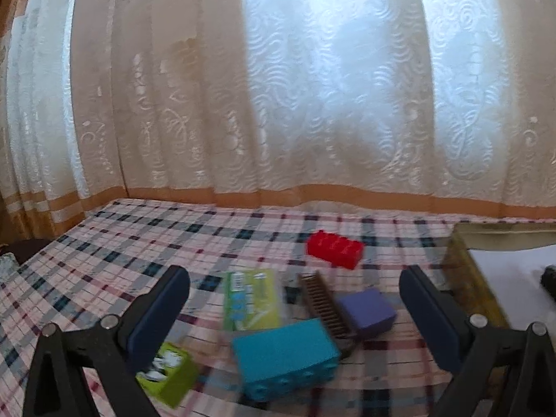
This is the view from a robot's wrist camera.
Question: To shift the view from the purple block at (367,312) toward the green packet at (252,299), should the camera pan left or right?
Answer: Left.

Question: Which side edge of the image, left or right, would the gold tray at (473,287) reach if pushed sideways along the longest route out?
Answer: Left.

